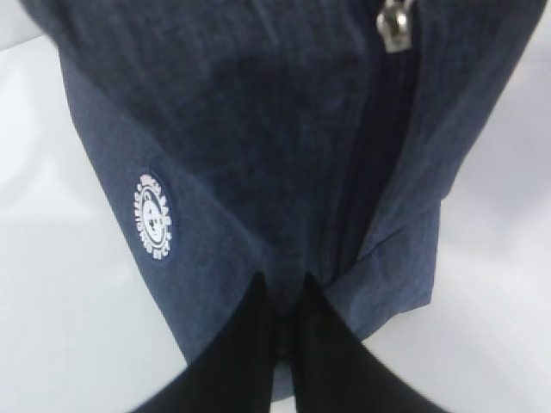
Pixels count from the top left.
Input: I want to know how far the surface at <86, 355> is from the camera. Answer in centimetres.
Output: 21
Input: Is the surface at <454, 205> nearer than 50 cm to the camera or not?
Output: yes
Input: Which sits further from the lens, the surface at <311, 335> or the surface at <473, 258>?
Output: surface at <473, 258>
